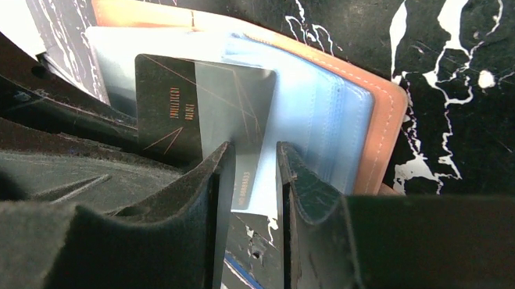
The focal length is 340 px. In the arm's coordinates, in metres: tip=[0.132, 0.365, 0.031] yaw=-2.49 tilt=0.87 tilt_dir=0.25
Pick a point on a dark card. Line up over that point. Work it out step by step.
Dark card: at (174, 106)
Where the gripper would land: (253, 148)
Error right in the image ≈ -0.022 m
Error up in the image ≈ 0.022 m
Image right, in the arm's axes = (cos(yaw), sin(yaw)) = (cos(-2.49), sin(-2.49)) = (-0.795, -0.606)
Image up, in the arm's axes = (-sin(yaw), cos(yaw)) = (0.606, -0.795)
Move = error right × image right + error up × image up = -0.022 × (-0.795, -0.606) + 0.022 × (0.606, -0.795) = (0.031, -0.004) m
Target = tip + move = (0.132, 0.365) + (0.031, -0.004) = (0.163, 0.361) m
Length of the move = √(0.031² + (-0.004)²) = 0.031 m
Lined up to begin with (within 0.02 m)? 0.031 ≥ 0.02, so no
